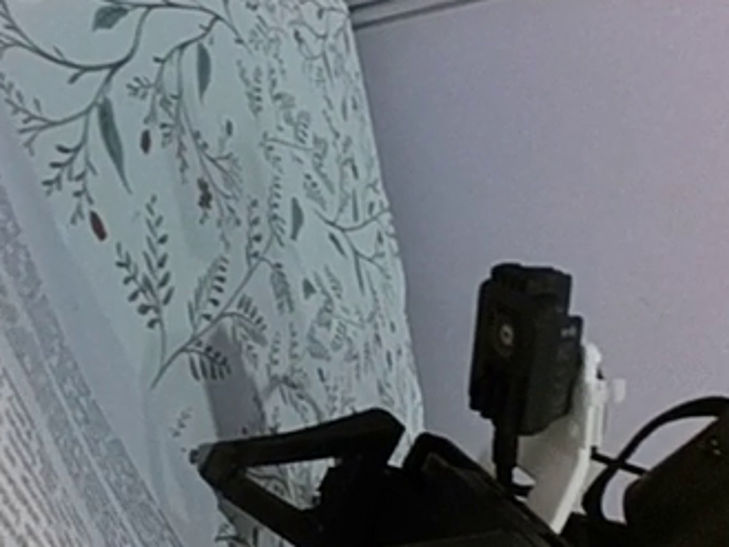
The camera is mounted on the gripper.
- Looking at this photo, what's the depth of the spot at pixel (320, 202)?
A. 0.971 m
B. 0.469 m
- B
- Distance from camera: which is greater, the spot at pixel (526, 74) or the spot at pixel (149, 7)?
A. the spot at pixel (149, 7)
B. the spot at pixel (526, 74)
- B
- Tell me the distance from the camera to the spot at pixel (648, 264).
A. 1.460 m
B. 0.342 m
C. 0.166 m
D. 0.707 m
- D
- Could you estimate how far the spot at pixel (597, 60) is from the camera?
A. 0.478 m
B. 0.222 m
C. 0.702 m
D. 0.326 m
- C
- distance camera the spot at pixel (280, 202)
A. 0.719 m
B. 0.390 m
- B
